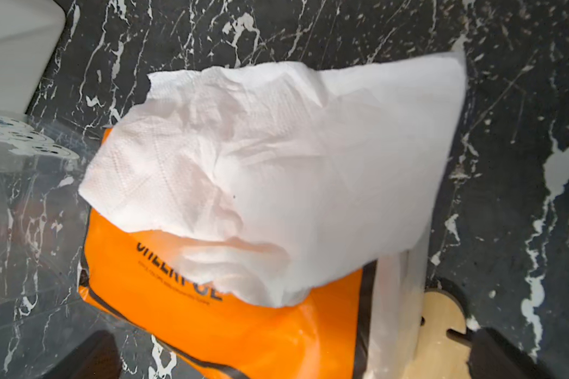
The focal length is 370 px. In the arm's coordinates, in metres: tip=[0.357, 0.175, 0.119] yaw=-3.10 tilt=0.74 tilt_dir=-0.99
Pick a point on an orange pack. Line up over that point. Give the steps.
Orange pack: at (287, 356)
Going straight down, the gripper lands at: (334, 316)
Error right in the picture ~ -0.018 m
Error up in the picture ~ -0.015 m
Picture right, in the arm's axes = (cos(yaw), sin(yaw)) = (cos(-3.10), sin(-3.10)) = (-0.999, -0.042)
Picture up, in the arm's axes = (-sin(yaw), cos(yaw)) = (0.042, -0.999)
Move = error right * picture right + error up * picture up = -0.018 * (-0.999, -0.042) + (-0.015) * (0.042, -0.999) = (0.017, 0.016) m
Target = tip + move = (0.357, 0.175) + (0.017, 0.016) = (0.374, 0.191) m
Distance to move = sqrt(0.017**2 + 0.016**2) = 0.023 m
Lined up before moving (within 0.02 m)? 0.023 >= 0.02, so no
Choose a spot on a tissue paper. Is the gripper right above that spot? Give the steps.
Tissue paper: at (251, 128)
Going straight down, the gripper lands at: (334, 316)
Error right in the picture ~ -0.031 m
Error up in the picture ~ 0.059 m
Picture right, in the arm's axes = (cos(yaw), sin(yaw)) = (cos(-3.10), sin(-3.10)) = (-0.999, -0.042)
Picture up, in the arm's axes = (-sin(yaw), cos(yaw)) = (0.042, -0.999)
Move = error right * picture right + error up * picture up = -0.031 * (-0.999, -0.042) + 0.059 * (0.042, -0.999) = (0.033, -0.058) m
Target = tip + move = (0.357, 0.175) + (0.033, -0.058) = (0.390, 0.117) m
Distance to move = sqrt(0.033**2 + (-0.058)**2) = 0.067 m
Lined up (within 0.02 m)? 0.067 >= 0.02, so no
